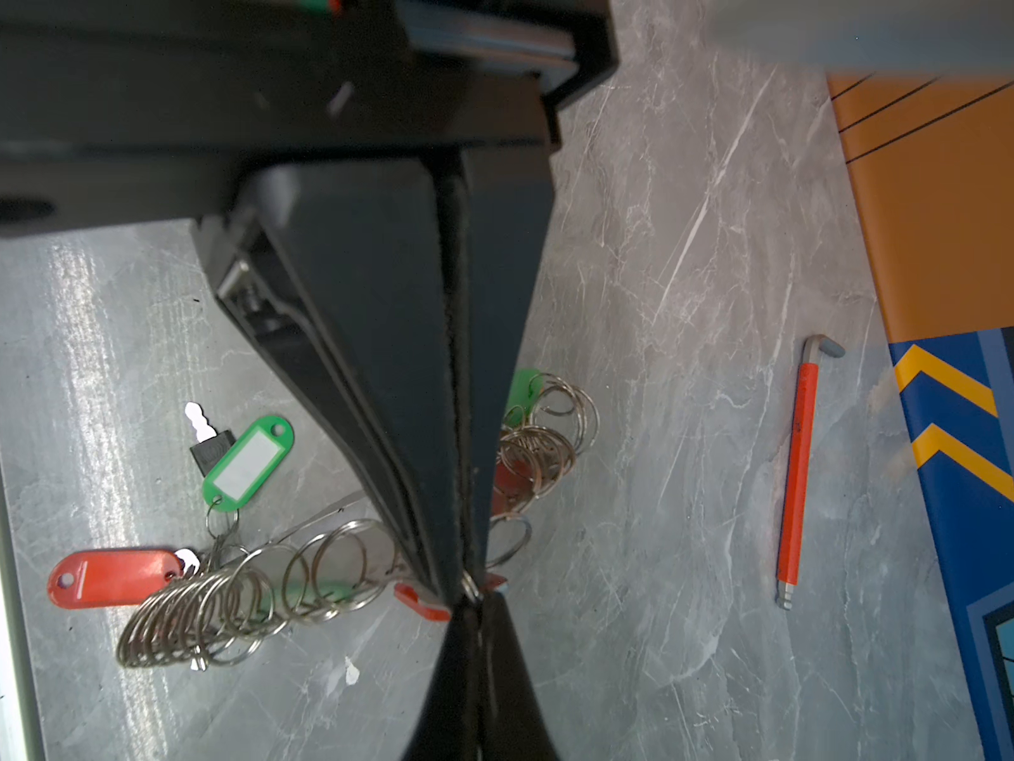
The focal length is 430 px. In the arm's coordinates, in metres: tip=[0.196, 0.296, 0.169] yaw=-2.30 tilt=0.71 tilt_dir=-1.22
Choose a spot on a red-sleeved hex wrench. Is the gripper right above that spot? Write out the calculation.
Red-sleeved hex wrench: pixel (798, 474)
Spot straight below the gripper: (368, 505)
Error right in the picture ≈ 0.356 m
Error up in the picture ≈ 0.003 m
Picture right, in the arm's axes = (cos(yaw), sin(yaw)) = (cos(-2.30), sin(-2.30)) = (-0.666, -0.746)
Picture up, in the arm's axes = (-sin(yaw), cos(yaw)) = (0.746, -0.666)
Move = error right * picture right + error up * picture up = 0.356 * (-0.666, -0.746) + 0.003 * (0.746, -0.666) = (-0.235, -0.268) m
Goal = tip + move = (0.196, 0.296) + (-0.235, -0.268) = (-0.039, 0.028) m
Distance to move = sqrt((-0.235)^2 + (-0.268)^2) = 0.356 m
Lined up (within 0.02 m)? 0.356 >= 0.02, so no
